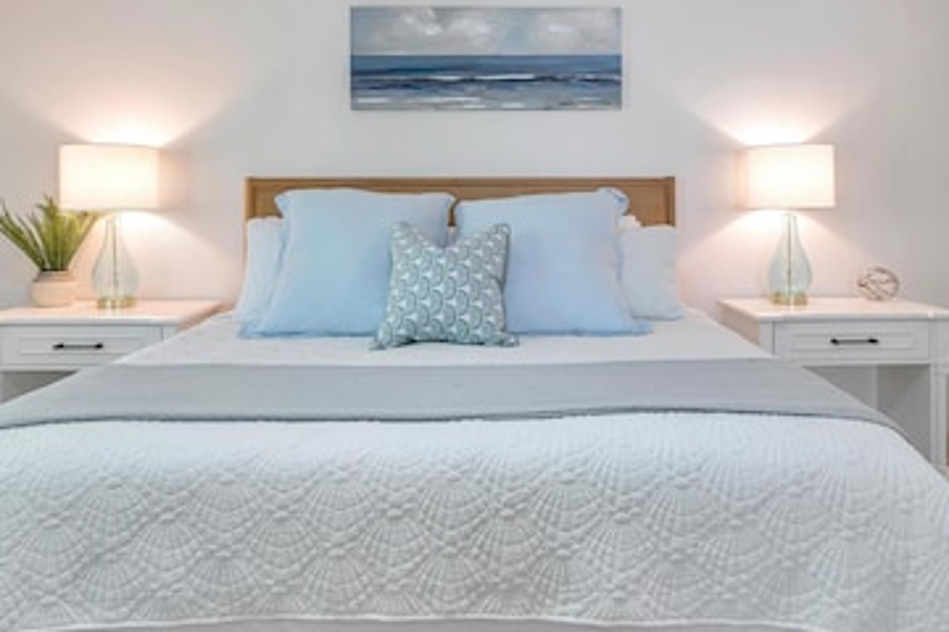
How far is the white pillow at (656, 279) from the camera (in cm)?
284.8
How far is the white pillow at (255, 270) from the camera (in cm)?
277.1
